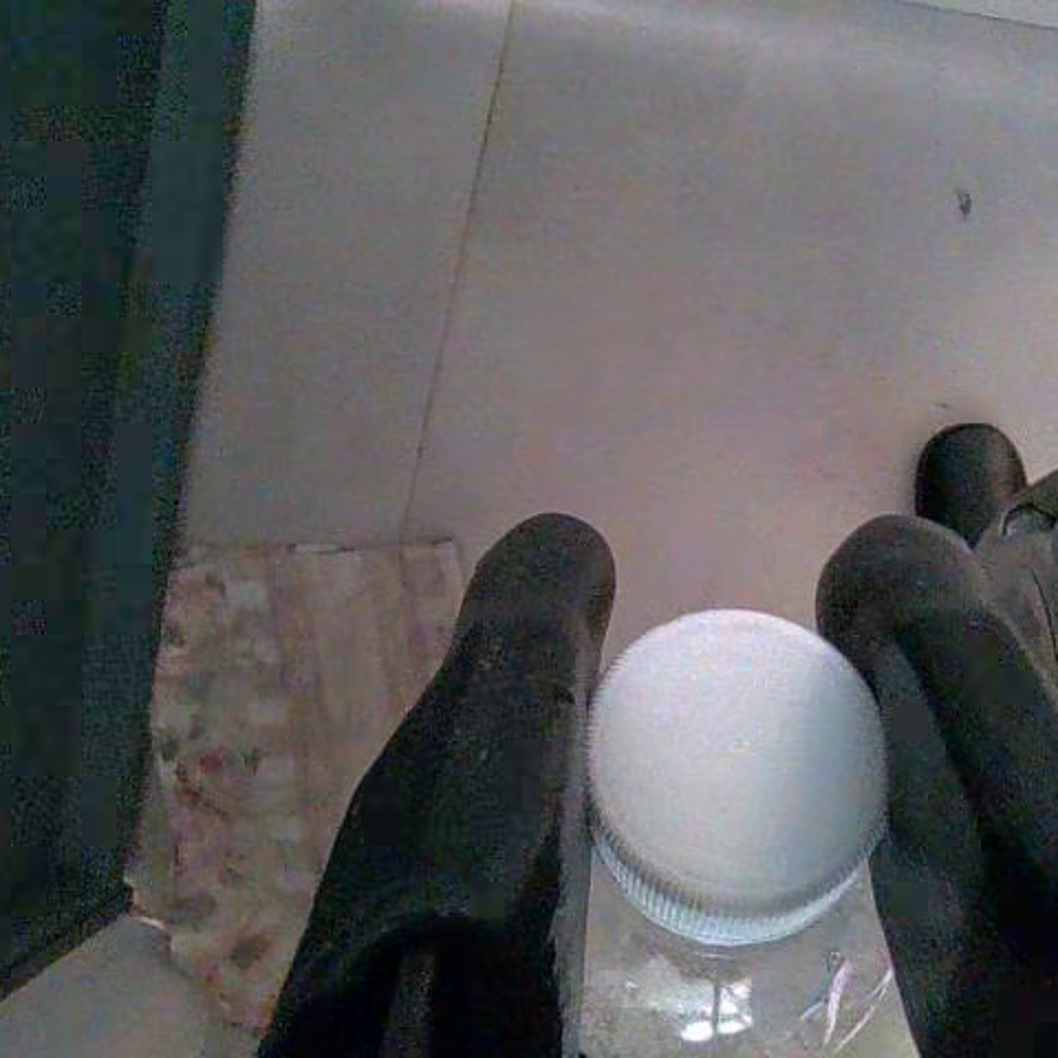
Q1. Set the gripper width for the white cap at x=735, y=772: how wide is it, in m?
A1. 0.024 m

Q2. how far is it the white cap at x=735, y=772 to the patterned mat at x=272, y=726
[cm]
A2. 69.3 cm

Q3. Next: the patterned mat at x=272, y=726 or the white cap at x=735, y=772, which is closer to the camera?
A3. The white cap

